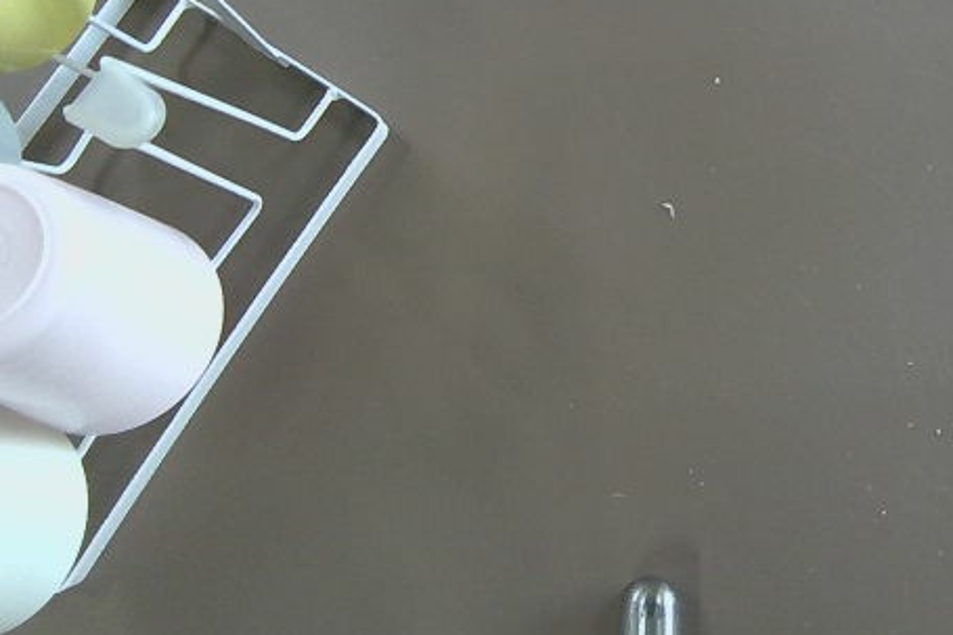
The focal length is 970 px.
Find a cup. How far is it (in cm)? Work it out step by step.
Position in the image: (86, 304)
Edges: (20, 411), (106, 202)
Size in the image = √((106 - 20)² + (411 - 202)²) = 226 px
Physical size ≈ 6.6 cm
Distance = focal length · physical size / size in the image = 970 · 6.6 / 226 = 28.3 cm
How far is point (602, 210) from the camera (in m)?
0.43
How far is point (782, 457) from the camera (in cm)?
41.4
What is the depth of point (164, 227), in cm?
33.3
